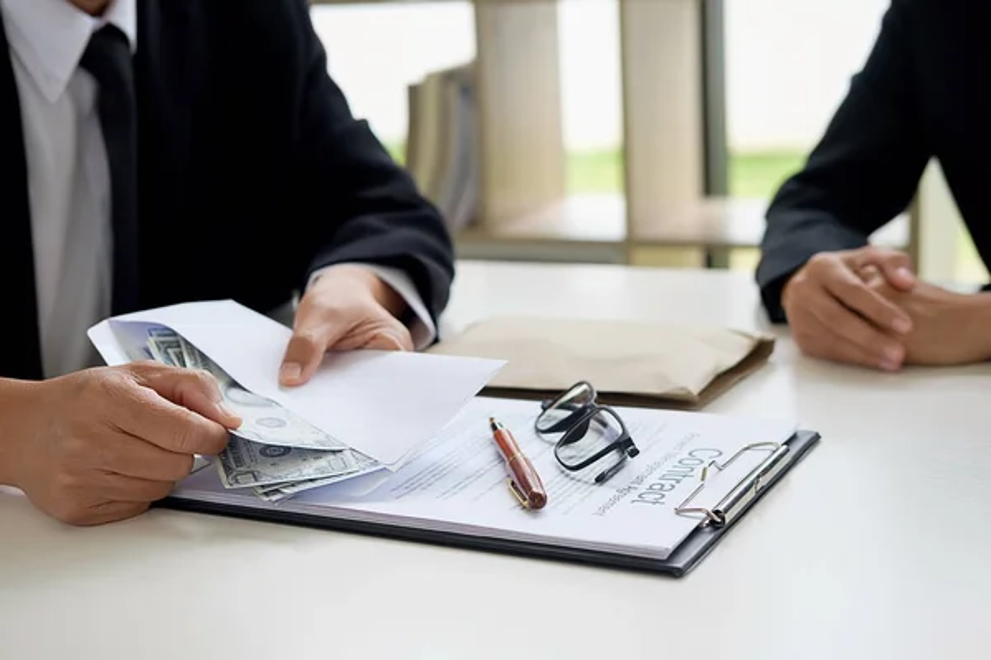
**I'm curious how long the white envelope at x=341, y=383 is. (Unit: metres)**
0.23

**Camera-wise, the shirt cuff or the us currency note at x=245, y=401, which is closer?**
us currency note

**How far is the brown paper envelope at x=611, y=357 located from the us currency note at x=245, y=401? (Unit: metres)**
0.26

**Estimate depth: the clipboard. (Unit: metres)**
1.14

